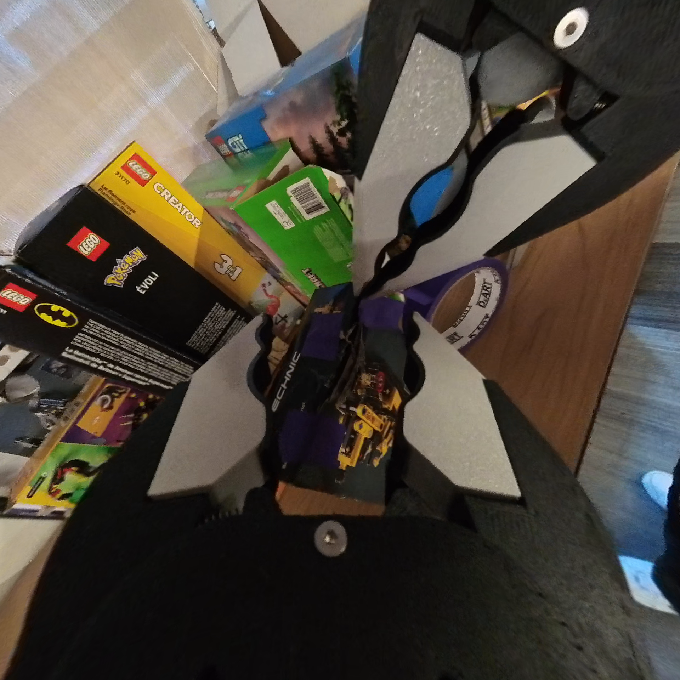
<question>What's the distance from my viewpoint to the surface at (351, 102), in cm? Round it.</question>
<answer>21cm.</answer>
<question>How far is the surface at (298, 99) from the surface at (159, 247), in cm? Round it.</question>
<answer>18cm.</answer>
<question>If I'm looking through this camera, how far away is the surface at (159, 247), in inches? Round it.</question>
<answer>11in.</answer>
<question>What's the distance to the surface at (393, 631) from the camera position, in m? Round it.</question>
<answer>0.04m.</answer>
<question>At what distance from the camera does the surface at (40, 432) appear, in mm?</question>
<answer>340mm.</answer>
